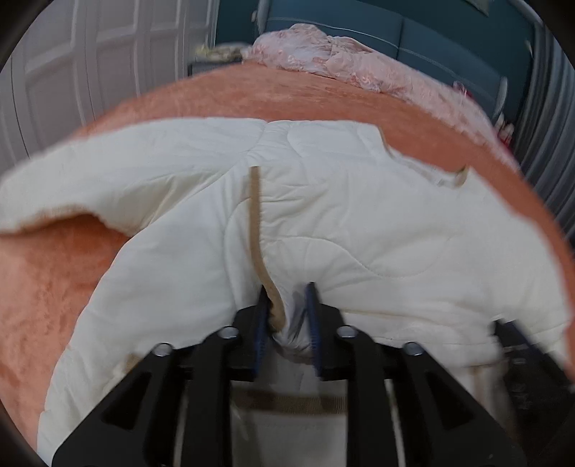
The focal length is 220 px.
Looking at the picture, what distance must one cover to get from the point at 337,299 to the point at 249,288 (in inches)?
1.77

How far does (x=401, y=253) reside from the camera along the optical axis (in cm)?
12.3

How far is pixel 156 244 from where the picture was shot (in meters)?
0.10

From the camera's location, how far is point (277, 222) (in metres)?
0.13

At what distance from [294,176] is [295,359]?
108 mm

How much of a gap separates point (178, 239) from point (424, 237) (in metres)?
0.15

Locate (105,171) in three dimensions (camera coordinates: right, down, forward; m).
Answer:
(-0.132, -0.045, 0.115)

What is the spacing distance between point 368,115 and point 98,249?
0.53 m

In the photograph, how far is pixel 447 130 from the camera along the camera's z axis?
62.5 cm

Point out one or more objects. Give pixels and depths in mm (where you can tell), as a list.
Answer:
- cream quilted jacket (359, 215): 132 mm
- orange bedspread (54, 287)

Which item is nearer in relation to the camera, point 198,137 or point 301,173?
point 301,173

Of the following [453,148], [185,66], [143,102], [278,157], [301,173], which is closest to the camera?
[301,173]

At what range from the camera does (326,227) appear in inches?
4.99

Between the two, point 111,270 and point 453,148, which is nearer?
point 111,270

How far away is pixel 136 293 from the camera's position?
86 millimetres

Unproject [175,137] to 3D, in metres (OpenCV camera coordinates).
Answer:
(-0.102, -0.088, 0.169)

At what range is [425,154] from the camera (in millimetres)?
333

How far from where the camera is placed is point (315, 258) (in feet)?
0.39
